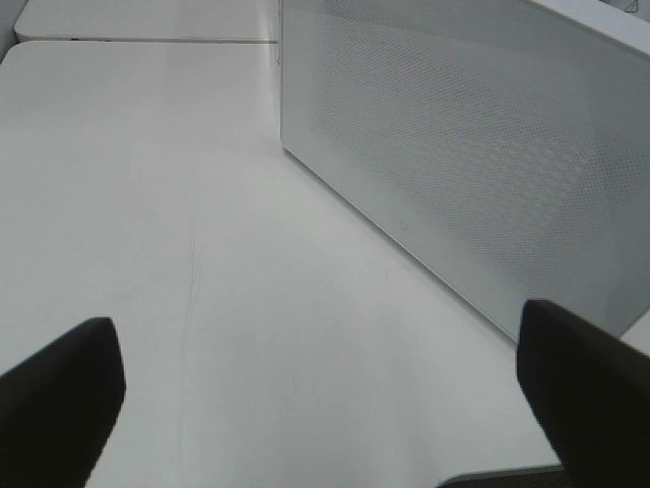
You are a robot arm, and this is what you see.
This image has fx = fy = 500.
* **the point at <243, 66> range from camera:** 25.9 inches
* **more remote of the point at <631, 226> and the point at <26, 215>:** The point at <26, 215>
* **depth to the point at <139, 96>:** 23.6 inches
* **the point at <578, 210> compared to the point at <416, 169>, nearer:** The point at <578, 210>
* **camera range to the point at <563, 28>:** 9.9 inches
* **the point at <243, 66> / the point at <631, 226> distance:** 20.2 inches
